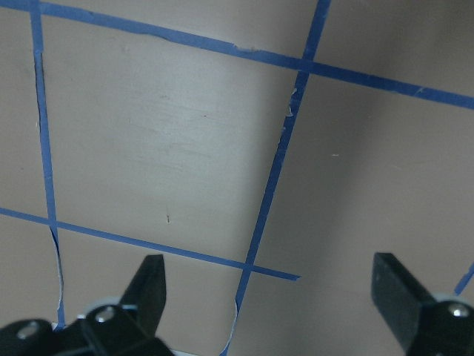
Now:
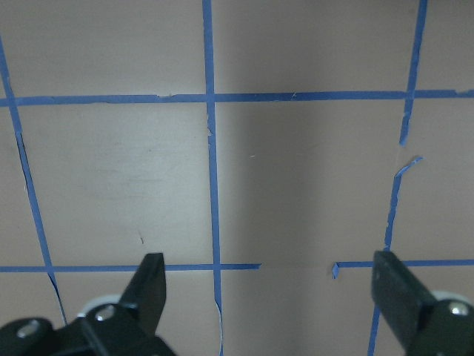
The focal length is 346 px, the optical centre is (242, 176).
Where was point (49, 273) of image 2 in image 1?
[51, 227]
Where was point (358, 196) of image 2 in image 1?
[448, 233]
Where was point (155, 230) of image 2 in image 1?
[187, 211]
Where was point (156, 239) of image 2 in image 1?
[185, 222]
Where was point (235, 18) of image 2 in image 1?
out of view
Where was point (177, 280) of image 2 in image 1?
[197, 270]
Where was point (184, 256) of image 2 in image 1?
[213, 248]
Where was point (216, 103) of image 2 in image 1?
[311, 75]
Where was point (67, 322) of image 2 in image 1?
[62, 281]
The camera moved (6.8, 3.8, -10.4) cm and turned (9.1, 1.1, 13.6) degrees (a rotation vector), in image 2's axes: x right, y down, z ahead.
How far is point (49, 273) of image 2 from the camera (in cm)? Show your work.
In image 1: (51, 227)
Lens distortion: small
Without the rotation = (51, 227) rotated by (-9.1, -1.1, -13.6) degrees = (58, 333)
Shift in y = 333 - 273 = 60 px
Pixels from centre = 333 - 176 = 157 px
Depth = (focal length * move down - pixels from centre * move ahead) / shift = (346 * 3.8 - 157 * (-10.4)) / 60 = (1314.8 - (-1632.8)) / 60 = 2947.6 / 60 = 49.1 cm
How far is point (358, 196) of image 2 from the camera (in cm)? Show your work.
In image 1: (448, 233)
Lens distortion: small
Without the rotation = (448, 233) rotated by (-9.1, -1.1, -13.6) degrees = (459, 239)
Shift in x = 459 - 358 = 101 px
Pixels from centre = 459 - 242 = 217 px
Depth = (focal length * move right - pixels from centre * move ahead) / shift = (346 * 6.8 - 217 * (-10.4)) / 101 = (2352.8 - (-2256.8)) / 101 = 4609.6 / 101 = 45.6 cm
